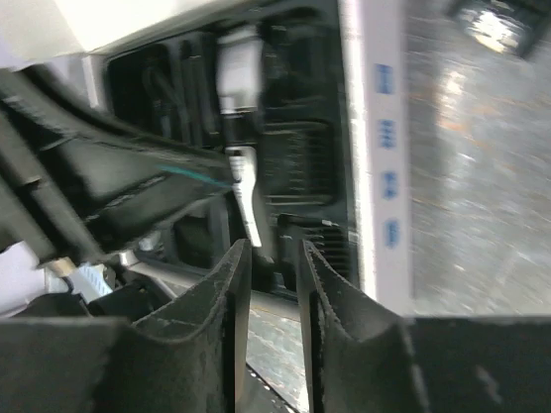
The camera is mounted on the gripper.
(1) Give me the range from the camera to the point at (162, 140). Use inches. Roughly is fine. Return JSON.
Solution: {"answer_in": 9}
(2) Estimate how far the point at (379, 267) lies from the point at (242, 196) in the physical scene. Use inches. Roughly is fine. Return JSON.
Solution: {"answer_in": 4}
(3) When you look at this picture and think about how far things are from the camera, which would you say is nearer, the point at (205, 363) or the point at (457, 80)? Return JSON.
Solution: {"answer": "point at (205, 363)"}
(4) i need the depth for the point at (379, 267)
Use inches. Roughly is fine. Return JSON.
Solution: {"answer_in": 8}
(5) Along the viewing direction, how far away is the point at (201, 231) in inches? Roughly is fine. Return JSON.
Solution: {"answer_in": 12}
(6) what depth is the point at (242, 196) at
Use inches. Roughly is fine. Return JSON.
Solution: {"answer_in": 11}
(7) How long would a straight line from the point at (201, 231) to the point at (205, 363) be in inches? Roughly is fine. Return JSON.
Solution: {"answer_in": 10}
